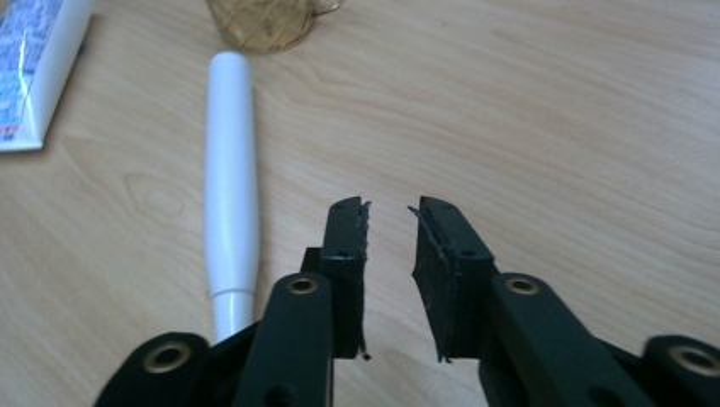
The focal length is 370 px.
Tell me the distance from the camera to the spot at pixel x=39, y=22. (in centimeters) Roughly is fine. Tell me briefly. 23 cm from the camera.
How far does the toothbrush at x=231, y=178 lie from the point of view of this shot in centimeters? Roughly is fine. Tell me briefly. About 17 cm from the camera.
Measure how far the spot at pixel x=627, y=99 and the spot at pixel x=39, y=22 are from each other. (in centimeters) Roughly is fine. Tell me briefly. That's roughly 37 cm.
For this image, determine the depth of the spot at pixel x=702, y=85. (in centimeters) Roughly is fine. Tell me briefly. Around 22 cm.
What's the depth of the spot at pixel x=690, y=117 in this frame in centimeters? Roughly is fine. Tell me briefly. It's roughly 21 cm from the lens.
